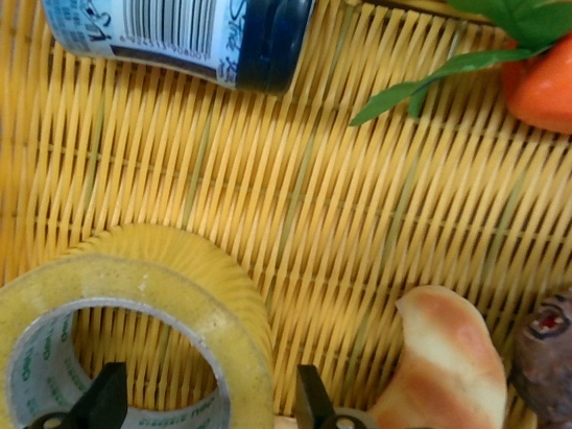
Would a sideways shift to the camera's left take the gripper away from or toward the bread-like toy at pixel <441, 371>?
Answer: away from
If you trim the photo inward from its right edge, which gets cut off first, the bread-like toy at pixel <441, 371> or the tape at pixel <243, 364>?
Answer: the bread-like toy
